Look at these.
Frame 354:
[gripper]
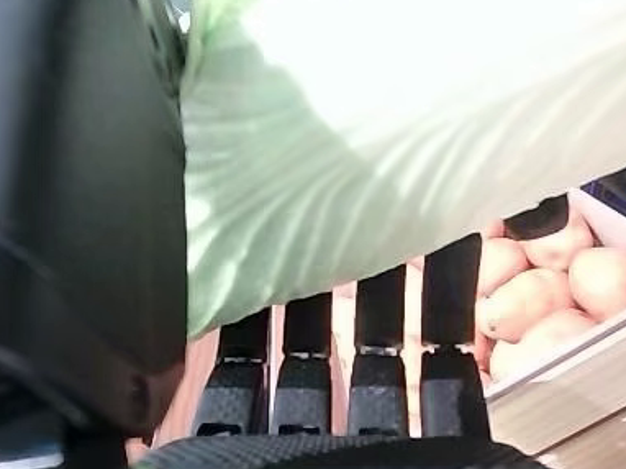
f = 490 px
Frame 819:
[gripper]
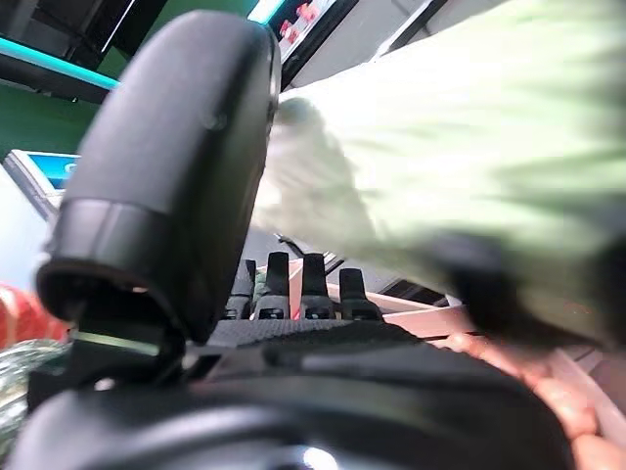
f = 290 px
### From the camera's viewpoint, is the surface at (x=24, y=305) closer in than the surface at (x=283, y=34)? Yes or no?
yes

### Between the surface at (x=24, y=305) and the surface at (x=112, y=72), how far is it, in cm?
Looks like 323.0 centimeters.

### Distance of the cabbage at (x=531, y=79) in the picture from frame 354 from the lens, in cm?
The depth is 9.0 centimeters.

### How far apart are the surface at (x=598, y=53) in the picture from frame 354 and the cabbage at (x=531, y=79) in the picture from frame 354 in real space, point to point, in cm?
Roughly 1.1 centimeters.

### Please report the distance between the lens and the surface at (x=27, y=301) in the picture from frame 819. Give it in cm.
Estimated at 36.7 centimeters.

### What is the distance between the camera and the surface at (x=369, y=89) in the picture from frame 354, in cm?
The camera is 9.3 centimeters from the surface at (x=369, y=89) in the picture from frame 354.

